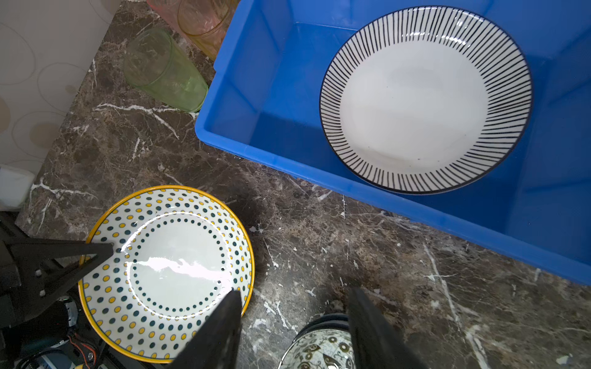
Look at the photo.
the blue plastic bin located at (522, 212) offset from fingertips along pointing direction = 11 cm
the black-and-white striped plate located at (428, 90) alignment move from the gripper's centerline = right: 15 cm, up: 7 cm
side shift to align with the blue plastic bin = right: 24 cm
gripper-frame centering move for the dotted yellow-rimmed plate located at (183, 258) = left: 15 cm, down: 13 cm
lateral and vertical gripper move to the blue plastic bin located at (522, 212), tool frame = right: 24 cm, down: 3 cm
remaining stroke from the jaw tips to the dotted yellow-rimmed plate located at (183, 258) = 15 cm
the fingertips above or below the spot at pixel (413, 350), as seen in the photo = above
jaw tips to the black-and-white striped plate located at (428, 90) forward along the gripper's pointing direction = 19 cm
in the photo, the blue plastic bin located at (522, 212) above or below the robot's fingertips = above
